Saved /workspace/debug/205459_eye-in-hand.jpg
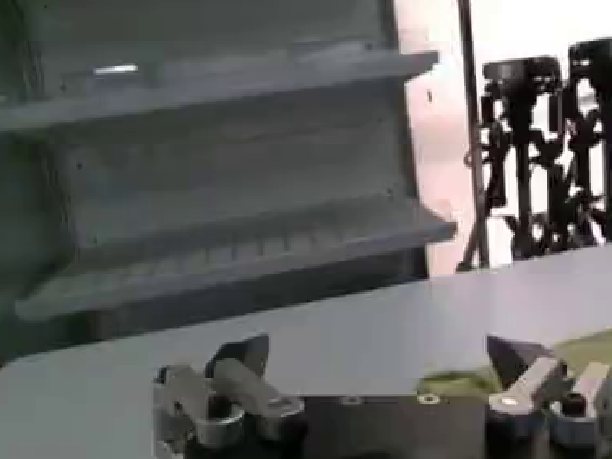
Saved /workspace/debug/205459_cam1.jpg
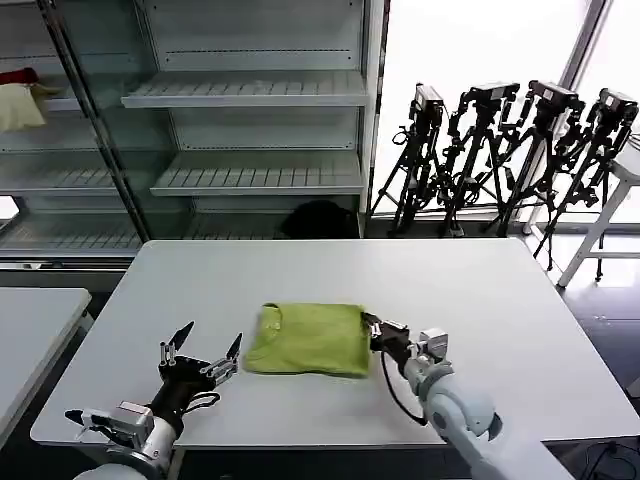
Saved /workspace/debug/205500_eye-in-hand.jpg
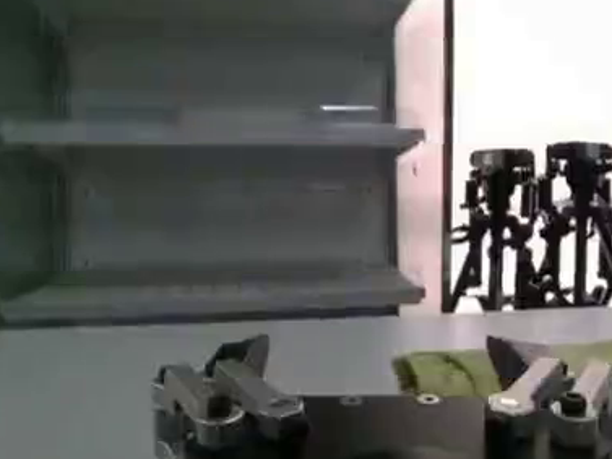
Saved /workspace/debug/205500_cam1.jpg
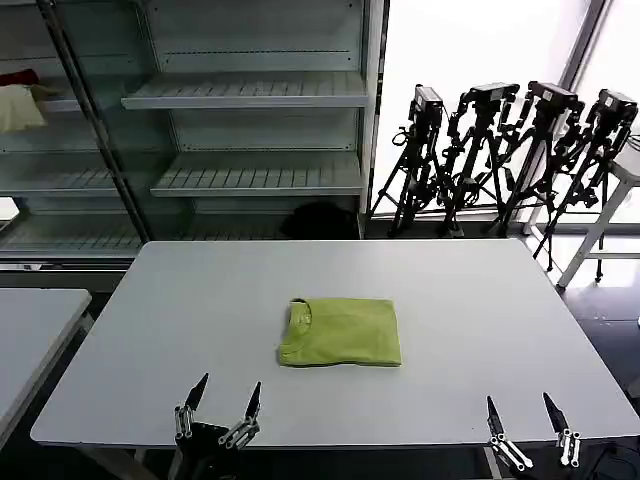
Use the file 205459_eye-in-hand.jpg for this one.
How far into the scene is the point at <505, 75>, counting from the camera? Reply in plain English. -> The camera sees the point at <505, 75> at a depth of 1.24m.
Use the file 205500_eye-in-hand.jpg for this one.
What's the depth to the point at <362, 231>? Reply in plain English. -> Seen from the camera, the point at <362, 231> lies at a depth of 1.56m.
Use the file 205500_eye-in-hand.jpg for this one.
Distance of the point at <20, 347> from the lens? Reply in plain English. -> The distance between the camera and the point at <20, 347> comes out to 0.66m.
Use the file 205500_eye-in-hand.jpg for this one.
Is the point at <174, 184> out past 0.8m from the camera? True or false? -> True.
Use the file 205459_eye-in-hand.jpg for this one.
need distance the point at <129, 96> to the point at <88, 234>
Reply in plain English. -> The point at <129, 96> and the point at <88, 234> sit about 0.53m from each other.
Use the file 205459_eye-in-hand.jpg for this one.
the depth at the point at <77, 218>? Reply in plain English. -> The camera sees the point at <77, 218> at a depth of 1.41m.
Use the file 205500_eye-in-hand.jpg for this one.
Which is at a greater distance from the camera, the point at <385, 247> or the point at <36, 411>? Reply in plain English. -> Comparing the point at <36, 411> and the point at <385, 247>, the more distant object is the point at <385, 247>.
